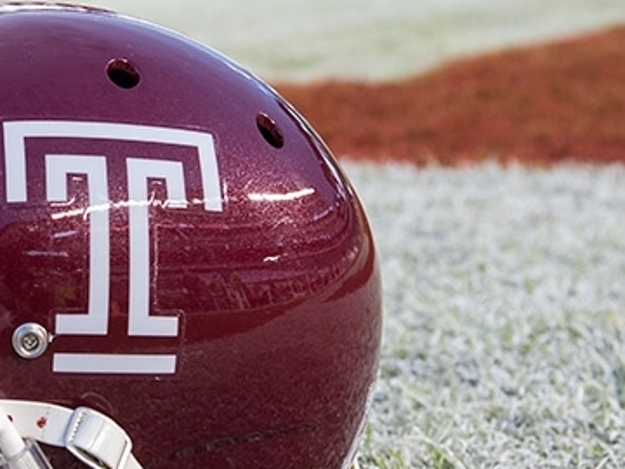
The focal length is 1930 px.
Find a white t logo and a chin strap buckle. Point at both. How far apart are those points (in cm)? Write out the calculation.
White t logo: at (103, 228), depth ≈ 68.6 cm
Chin strap buckle: at (110, 455), depth ≈ 69.6 cm
Gap across the image ≈ 8.2 cm
Depth gap = 69.6 − 68.6 = 1.0 cm
Total distance = √(gap across the image² + depth gap²) = √(8.2² + 1.0²) = 8.3 cm
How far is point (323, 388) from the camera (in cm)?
73.4
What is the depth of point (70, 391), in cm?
69.6
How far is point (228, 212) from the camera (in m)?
0.70
